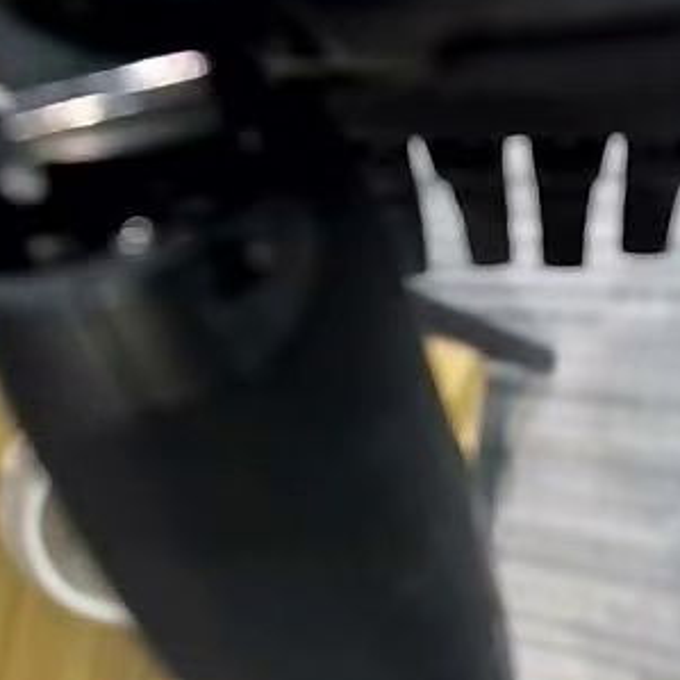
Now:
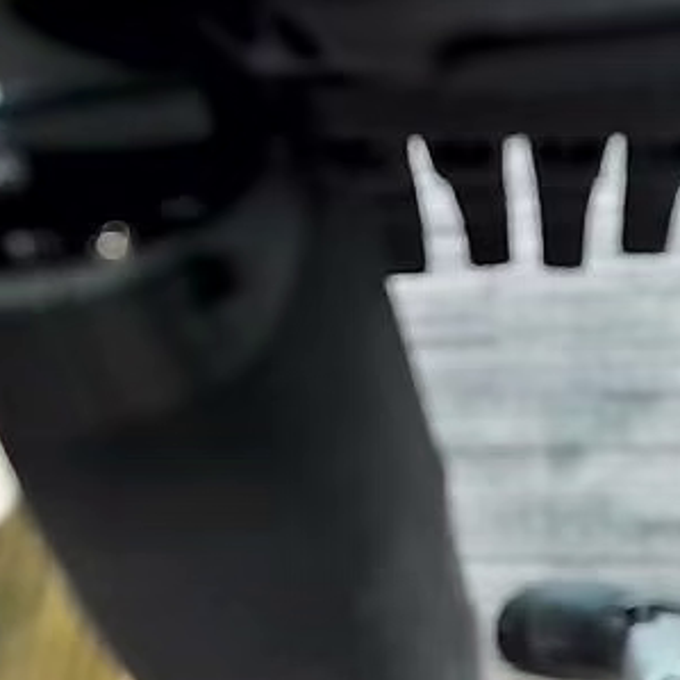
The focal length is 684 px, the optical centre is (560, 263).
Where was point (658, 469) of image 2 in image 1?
out of view
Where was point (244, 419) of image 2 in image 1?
on the gripper
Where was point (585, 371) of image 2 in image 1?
out of view
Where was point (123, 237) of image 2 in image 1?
on the gripper
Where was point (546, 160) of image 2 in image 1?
on the gripper
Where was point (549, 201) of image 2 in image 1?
on the gripper
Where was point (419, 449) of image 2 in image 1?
on the gripper
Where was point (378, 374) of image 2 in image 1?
on the gripper
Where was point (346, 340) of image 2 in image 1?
on the gripper
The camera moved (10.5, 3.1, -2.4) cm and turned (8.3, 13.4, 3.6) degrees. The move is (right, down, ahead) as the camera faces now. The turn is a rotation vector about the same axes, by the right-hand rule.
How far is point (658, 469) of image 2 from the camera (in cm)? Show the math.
Same point in image 1: out of view, so can't triangulate
Estimated depth ≈ 54.7 cm
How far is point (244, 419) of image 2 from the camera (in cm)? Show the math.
Same point in image 1: it moves with the camera, so can't triangulate
Estimated depth ≈ 6.2 cm
